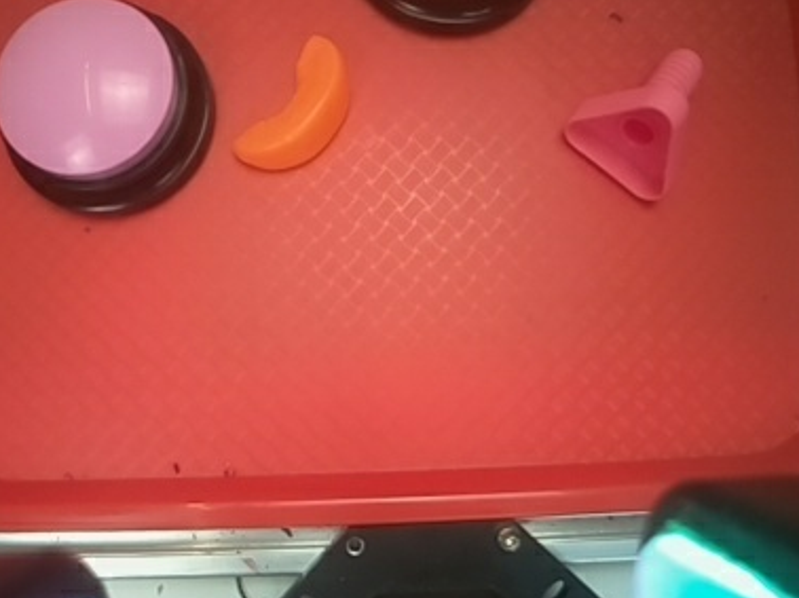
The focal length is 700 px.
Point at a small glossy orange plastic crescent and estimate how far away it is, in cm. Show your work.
Position in the image: (299, 106)
Edges: (262, 170), (344, 57)
Apparent span = sqrt((344 - 262)^2 + (170 - 57)^2) = 140 px
Physical span: about 5.7 cm
Depth = focal length * physical span / apparent span = 700 * 5.7 / 140 = 28.5 cm
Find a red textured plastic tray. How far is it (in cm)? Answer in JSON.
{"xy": [377, 377], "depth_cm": 28.4}
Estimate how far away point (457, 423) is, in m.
0.284
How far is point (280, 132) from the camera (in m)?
0.278
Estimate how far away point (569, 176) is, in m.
0.292
